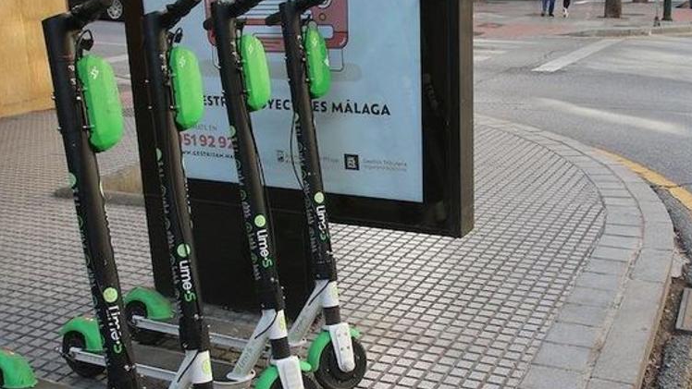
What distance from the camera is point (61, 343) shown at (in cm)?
395

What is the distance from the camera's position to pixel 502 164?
7.51 meters

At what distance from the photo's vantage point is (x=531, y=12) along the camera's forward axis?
26584 mm

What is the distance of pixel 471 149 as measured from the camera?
367cm

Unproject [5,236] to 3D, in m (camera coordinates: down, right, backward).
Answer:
(0.27, -2.21, -5.78)

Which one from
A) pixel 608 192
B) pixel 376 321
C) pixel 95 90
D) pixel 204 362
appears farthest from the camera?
pixel 608 192

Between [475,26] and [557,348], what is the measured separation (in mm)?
18772

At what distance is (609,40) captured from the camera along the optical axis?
62.4ft

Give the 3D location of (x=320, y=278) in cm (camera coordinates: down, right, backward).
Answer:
(33, -10, -346)

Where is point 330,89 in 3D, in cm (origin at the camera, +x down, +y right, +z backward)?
(-46, -6, -377)

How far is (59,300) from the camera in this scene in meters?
4.65

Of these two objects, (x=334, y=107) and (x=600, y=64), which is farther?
(x=600, y=64)

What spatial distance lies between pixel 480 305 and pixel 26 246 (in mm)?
2938

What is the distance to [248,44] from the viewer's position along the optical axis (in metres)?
3.02

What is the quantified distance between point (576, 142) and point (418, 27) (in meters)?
5.36

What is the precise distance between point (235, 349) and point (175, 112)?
54.4 inches

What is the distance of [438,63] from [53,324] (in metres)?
2.33

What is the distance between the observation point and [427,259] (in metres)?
5.16

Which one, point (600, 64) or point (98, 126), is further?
point (600, 64)

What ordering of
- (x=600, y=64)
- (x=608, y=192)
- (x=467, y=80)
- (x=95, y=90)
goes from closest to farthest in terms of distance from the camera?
1. (x=95, y=90)
2. (x=467, y=80)
3. (x=608, y=192)
4. (x=600, y=64)

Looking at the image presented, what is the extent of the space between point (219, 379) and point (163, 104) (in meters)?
1.18

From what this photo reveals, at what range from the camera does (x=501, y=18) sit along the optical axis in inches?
978

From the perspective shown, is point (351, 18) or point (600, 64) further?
point (600, 64)
